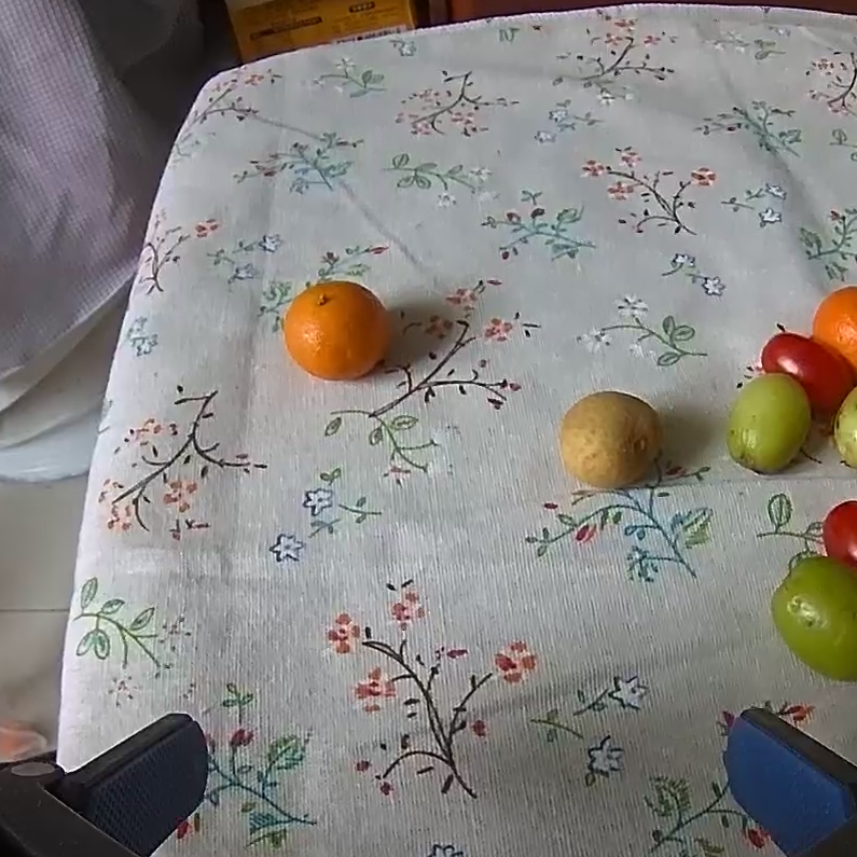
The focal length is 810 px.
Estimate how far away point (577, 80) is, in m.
0.340
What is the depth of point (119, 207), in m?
0.488
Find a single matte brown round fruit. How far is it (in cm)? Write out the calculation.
Location: (610, 438)
Endpoints: (558, 440), (662, 440)
Size in pixels = 662 − 558 = 104 px
Actual size ≈ 2.9 cm
Depth = focal length × actual size ÷ size in pixels = 810 × 2.9 ÷ 104 = 22.6 cm
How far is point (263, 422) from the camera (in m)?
0.251
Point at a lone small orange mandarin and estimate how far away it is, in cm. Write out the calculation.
Location: (335, 330)
Endpoints: (281, 330), (391, 330)
Size in pixels = 391 − 281 = 110 px
Actual size ≈ 3.5 cm
Depth = focal length × actual size ÷ size in pixels = 810 × 3.5 ÷ 110 = 25.8 cm
